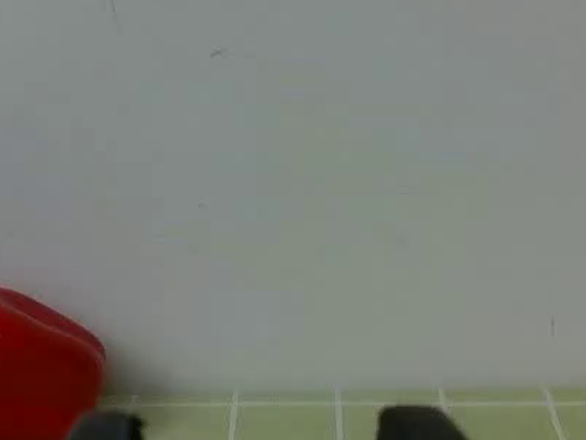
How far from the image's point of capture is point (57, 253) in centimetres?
54.8

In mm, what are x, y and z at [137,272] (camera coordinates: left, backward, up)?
(65, -550, -22)

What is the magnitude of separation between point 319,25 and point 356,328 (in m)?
0.14

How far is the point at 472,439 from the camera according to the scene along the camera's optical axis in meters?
0.53

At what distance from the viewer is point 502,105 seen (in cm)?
50.9

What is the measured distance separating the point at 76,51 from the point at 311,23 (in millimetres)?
92

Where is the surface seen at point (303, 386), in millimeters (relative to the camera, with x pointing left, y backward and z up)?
(-4, -571, -72)

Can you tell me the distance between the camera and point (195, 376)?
1.872 ft

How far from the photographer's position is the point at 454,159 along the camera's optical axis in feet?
1.70

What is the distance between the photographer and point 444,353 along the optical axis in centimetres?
56.0

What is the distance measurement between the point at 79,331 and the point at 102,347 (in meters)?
0.01

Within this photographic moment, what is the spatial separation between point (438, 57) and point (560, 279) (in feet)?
0.35

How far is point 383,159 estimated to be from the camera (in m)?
0.52

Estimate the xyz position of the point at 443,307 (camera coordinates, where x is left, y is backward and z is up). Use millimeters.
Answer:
(-62, -550, -36)

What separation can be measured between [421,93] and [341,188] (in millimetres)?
51

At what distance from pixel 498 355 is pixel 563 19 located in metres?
0.15

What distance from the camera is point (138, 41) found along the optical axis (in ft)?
1.66

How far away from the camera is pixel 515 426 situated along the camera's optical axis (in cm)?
53.9
